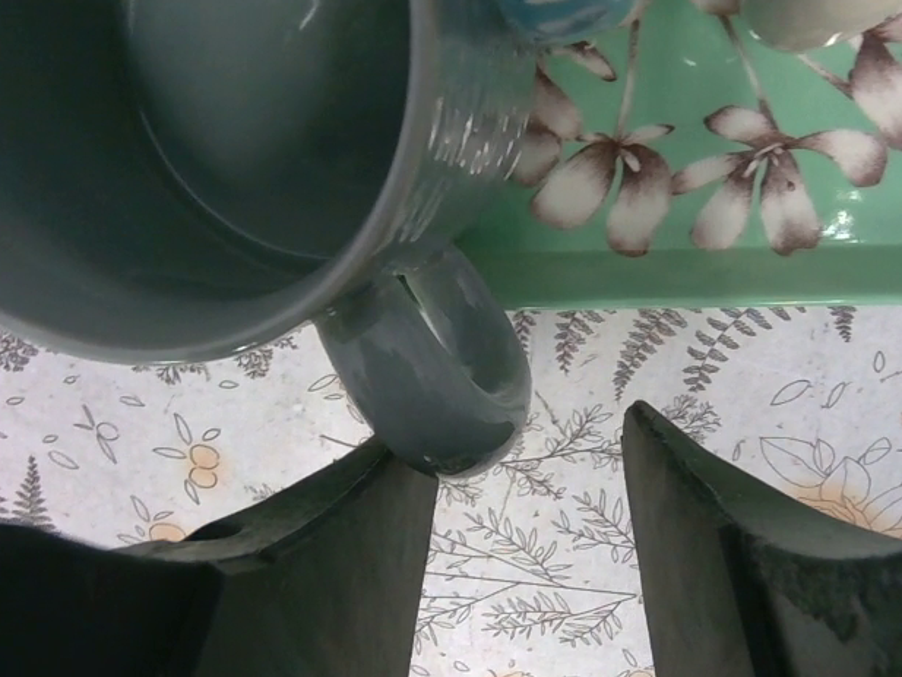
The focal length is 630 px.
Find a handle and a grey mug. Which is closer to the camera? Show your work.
Handle: at (417, 337), depth ≈ 9.3 cm
Grey mug: at (237, 205), depth ≈ 12.9 cm
Compare the depths: 9.3 < 12.9
Closer to the camera: handle
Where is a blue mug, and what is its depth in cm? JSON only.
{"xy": [560, 9], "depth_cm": 9.2}
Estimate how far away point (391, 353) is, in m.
0.091
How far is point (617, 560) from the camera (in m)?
0.210
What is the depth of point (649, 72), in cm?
15.4
